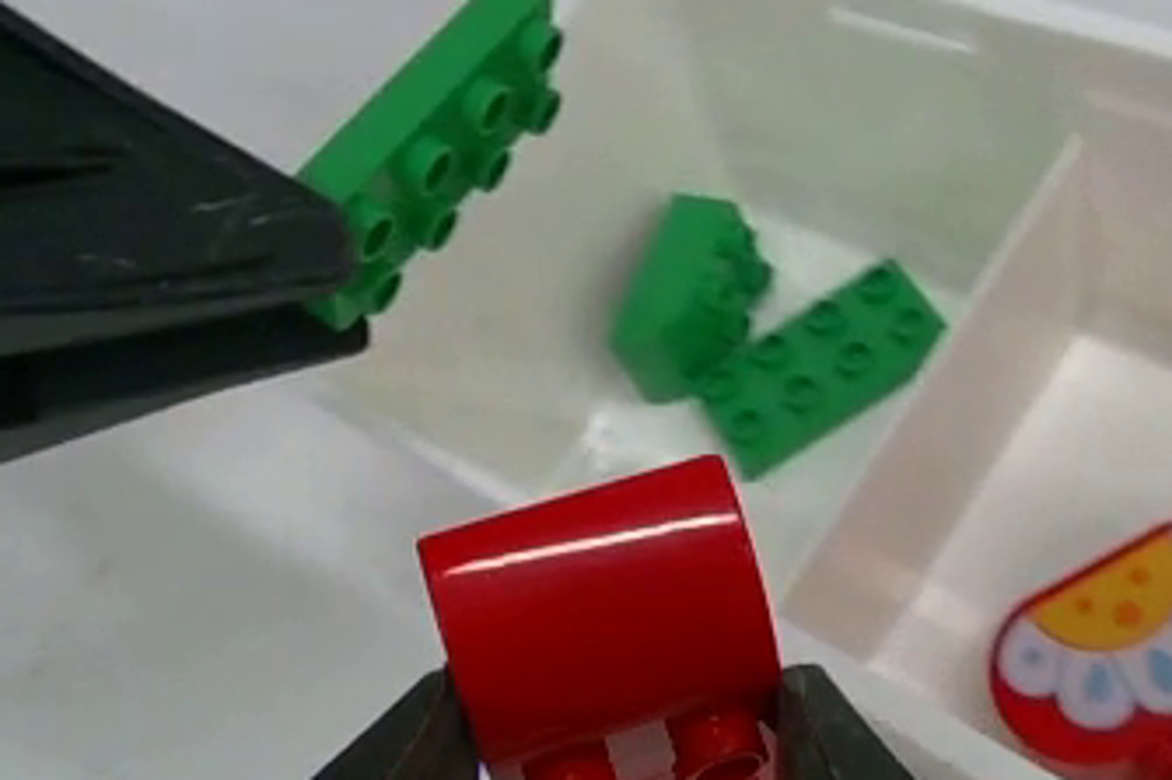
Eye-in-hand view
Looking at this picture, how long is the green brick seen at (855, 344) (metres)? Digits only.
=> 0.061
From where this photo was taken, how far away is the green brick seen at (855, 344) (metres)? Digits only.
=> 0.348
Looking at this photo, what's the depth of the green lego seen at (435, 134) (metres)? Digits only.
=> 0.222
